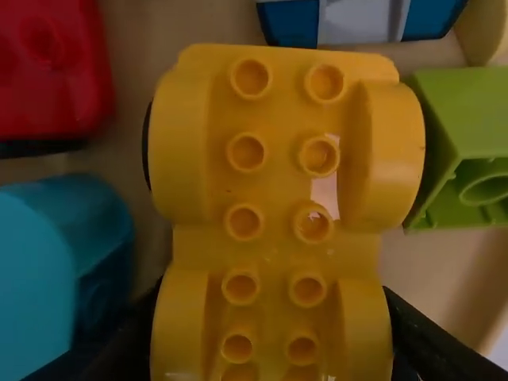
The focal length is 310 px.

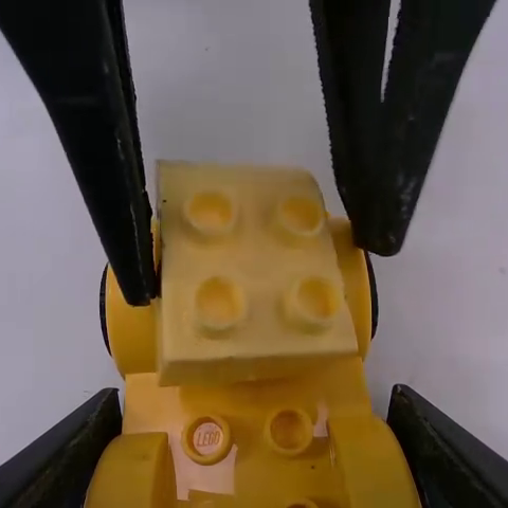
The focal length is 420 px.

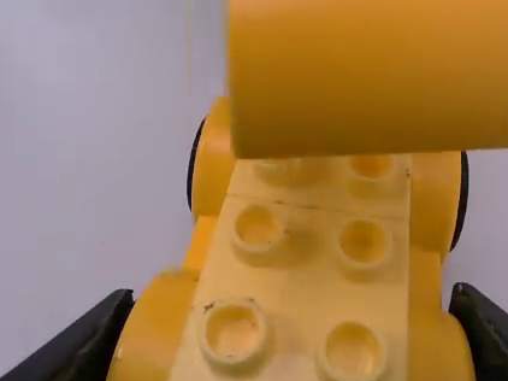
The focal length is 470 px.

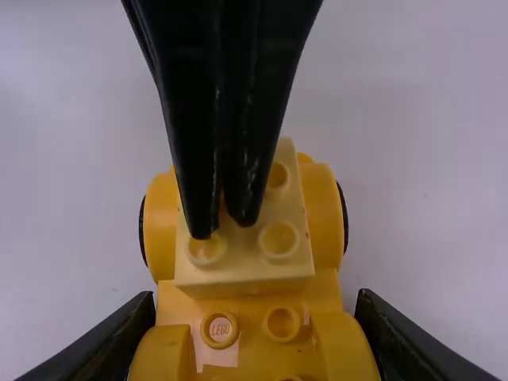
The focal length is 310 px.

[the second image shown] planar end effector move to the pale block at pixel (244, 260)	Left by 0.002 m / up by 0.040 m.
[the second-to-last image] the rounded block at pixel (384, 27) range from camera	0.046 m.
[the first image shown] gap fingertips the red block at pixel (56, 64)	0.082 m.
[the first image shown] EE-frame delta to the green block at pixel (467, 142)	Right by 0.043 m / up by 0.054 m / back by 0.008 m.
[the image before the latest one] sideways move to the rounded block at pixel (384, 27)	Right by 0.009 m.
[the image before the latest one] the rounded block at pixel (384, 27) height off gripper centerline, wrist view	Up by 0.063 m.
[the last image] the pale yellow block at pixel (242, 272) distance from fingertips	0.027 m.
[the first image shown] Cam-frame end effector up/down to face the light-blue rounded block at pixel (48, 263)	Up.
